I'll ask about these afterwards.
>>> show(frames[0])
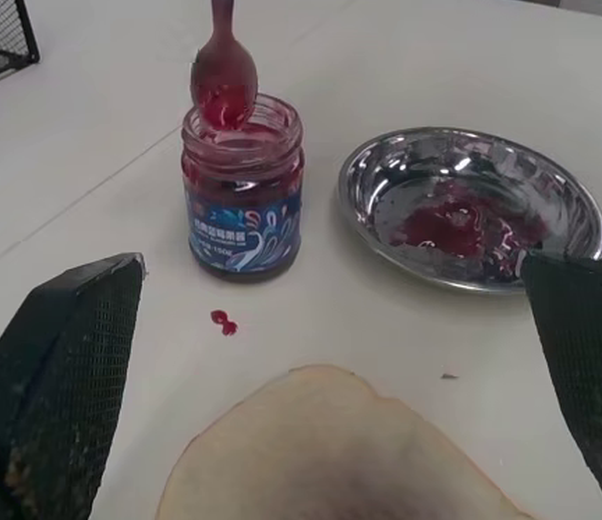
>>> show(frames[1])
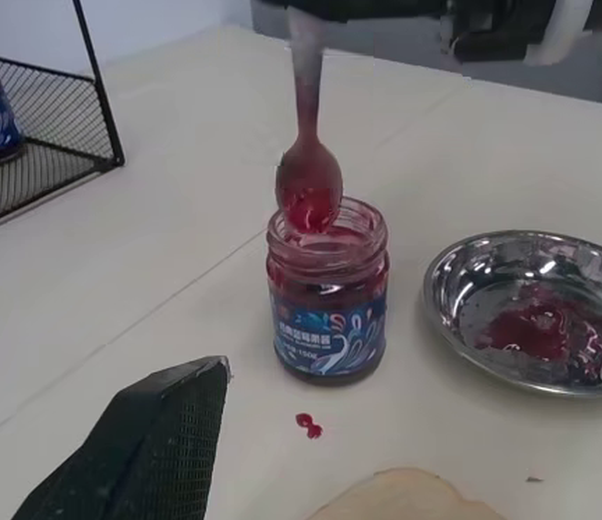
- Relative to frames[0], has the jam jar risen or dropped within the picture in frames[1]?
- dropped
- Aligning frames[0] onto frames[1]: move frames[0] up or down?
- down
